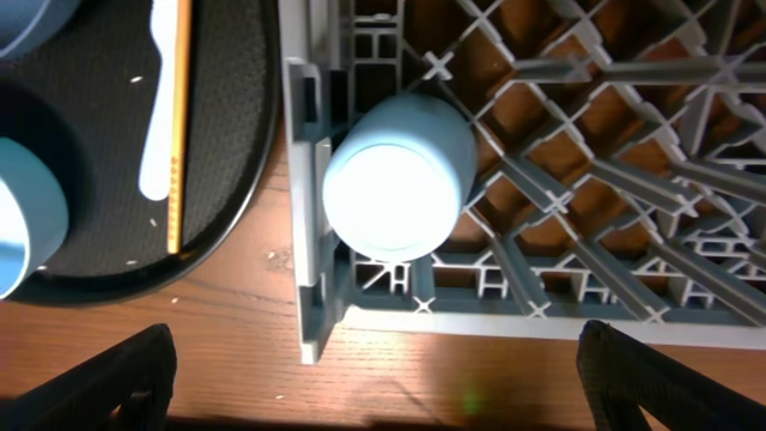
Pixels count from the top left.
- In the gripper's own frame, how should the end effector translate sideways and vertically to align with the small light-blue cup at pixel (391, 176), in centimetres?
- right by 0.4 centimetres, then up by 2.2 centimetres
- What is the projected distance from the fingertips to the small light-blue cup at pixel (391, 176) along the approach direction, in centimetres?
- 6.9 centimetres
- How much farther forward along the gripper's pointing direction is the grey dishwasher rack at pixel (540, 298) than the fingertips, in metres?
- 0.076 metres
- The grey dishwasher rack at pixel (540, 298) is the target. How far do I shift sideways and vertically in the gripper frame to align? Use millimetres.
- right by 74 millimetres, then down by 40 millimetres
